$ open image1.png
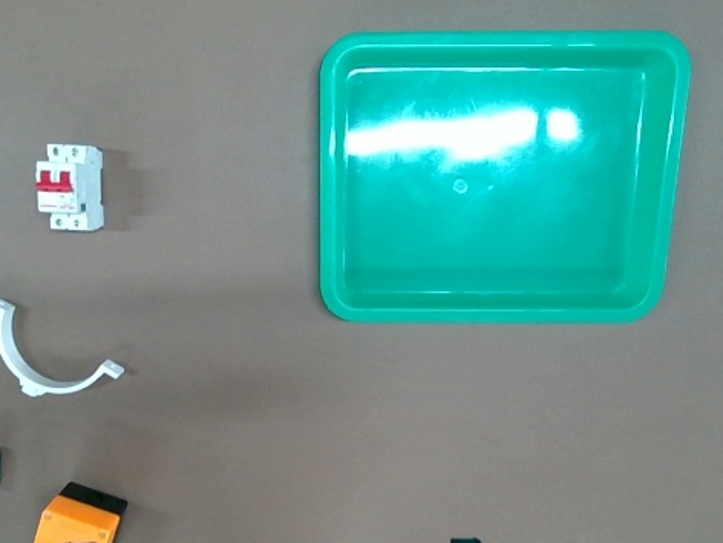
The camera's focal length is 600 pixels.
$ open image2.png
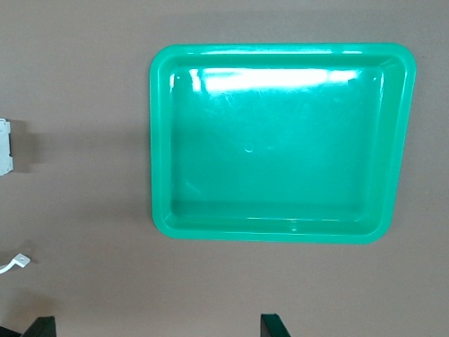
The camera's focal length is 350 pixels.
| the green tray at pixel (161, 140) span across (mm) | 332 |
